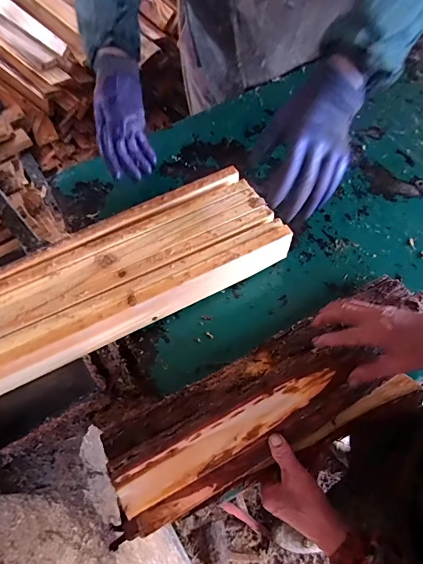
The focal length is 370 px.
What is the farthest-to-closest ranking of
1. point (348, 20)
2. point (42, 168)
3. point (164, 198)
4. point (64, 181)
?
1. point (42, 168)
2. point (64, 181)
3. point (164, 198)
4. point (348, 20)

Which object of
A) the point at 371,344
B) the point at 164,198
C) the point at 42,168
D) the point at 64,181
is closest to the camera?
the point at 371,344

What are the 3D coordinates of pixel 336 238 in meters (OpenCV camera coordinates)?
(0.224, -0.071, 0.664)

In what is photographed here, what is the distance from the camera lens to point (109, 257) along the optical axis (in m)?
0.563

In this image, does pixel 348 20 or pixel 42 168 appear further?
pixel 42 168

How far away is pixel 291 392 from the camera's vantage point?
45.9cm

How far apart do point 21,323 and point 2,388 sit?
0.358ft

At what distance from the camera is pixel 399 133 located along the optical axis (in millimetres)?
769

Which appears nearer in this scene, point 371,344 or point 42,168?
point 371,344

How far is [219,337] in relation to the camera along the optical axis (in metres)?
0.585

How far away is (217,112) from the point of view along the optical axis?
82.8 centimetres

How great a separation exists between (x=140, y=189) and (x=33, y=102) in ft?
2.769

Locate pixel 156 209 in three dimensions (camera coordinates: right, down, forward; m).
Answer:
(-0.084, -0.105, 0.609)

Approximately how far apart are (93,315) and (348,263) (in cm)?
42.5

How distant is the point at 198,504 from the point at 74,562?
224 mm

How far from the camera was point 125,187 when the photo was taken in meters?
0.752

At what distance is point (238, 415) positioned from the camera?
0.449m

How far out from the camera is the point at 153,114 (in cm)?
169.9

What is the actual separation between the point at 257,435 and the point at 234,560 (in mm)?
941

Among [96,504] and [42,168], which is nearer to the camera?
[96,504]

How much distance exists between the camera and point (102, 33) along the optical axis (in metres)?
0.632

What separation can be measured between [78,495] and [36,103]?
4.074ft

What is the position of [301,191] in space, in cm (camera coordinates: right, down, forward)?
(12.8, -12.0, 54.2)
